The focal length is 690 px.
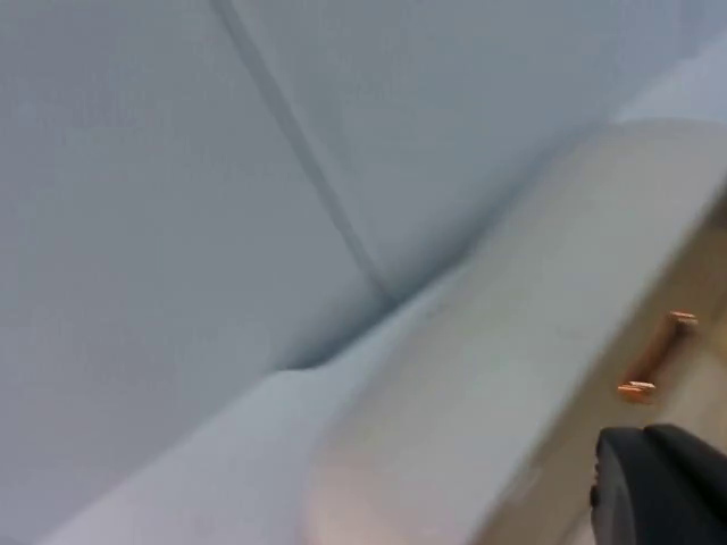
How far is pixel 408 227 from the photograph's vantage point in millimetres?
628

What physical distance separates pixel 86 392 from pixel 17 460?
7.8cm

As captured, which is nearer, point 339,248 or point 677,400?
point 677,400

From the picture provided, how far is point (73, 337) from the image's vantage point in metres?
0.50

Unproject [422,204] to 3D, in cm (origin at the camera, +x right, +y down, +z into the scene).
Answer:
(4.8, -7.1, 61.9)

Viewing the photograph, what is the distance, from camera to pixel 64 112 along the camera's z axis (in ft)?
1.28

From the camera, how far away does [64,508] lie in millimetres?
616

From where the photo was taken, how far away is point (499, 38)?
1.782 ft

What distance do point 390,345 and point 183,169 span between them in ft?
0.84

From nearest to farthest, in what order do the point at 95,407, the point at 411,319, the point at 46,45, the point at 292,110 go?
the point at 46,45
the point at 292,110
the point at 95,407
the point at 411,319

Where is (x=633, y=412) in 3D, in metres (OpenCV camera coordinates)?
(0.198, 0.095, 0.524)

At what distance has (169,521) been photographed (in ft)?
1.95

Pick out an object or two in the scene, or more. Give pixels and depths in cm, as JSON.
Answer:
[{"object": "copper-coloured fitting", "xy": [653, 363], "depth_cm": 53.4}]

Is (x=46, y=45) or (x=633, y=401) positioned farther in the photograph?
(x=633, y=401)

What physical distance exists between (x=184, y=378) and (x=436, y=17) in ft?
1.15

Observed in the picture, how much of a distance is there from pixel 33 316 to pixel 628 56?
551 mm

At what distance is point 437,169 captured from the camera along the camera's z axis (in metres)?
0.60

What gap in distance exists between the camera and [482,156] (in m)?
0.62
